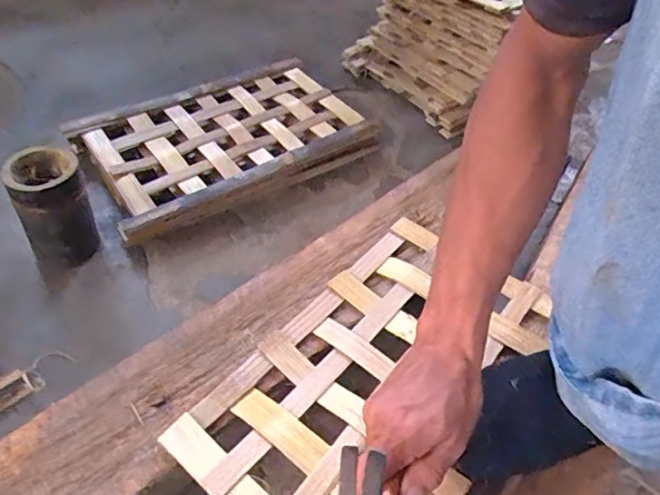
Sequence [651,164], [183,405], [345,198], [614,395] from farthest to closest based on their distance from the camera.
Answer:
[345,198] → [183,405] → [614,395] → [651,164]

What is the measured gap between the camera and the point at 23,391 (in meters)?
0.478

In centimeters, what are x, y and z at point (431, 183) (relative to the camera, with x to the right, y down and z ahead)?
(12.6, -7.9, 65.2)

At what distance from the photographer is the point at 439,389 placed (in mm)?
346

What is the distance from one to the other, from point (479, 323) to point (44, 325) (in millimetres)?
435

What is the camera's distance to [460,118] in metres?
0.790

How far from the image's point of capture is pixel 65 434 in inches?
16.12

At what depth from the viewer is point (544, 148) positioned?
0.382 meters

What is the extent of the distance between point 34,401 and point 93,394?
0.097 m

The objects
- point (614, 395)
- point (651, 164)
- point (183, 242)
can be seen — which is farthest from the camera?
point (183, 242)

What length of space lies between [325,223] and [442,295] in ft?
0.992

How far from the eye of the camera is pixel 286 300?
526 millimetres

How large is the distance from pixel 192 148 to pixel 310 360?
0.374 metres

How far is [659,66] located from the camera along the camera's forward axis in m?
0.166

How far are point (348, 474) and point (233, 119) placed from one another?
0.592 m

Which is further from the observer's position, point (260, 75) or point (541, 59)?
point (260, 75)

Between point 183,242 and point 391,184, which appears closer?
point 183,242

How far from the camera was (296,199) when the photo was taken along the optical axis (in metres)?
0.683

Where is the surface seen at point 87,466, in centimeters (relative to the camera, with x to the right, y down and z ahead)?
(-19.1, 17.3, 39.7)

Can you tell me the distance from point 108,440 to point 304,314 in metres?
0.202

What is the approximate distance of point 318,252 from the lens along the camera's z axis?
563 millimetres

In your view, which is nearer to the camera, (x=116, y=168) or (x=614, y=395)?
(x=614, y=395)

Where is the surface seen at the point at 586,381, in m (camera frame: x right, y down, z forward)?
(0.165, 0.086, 0.338)
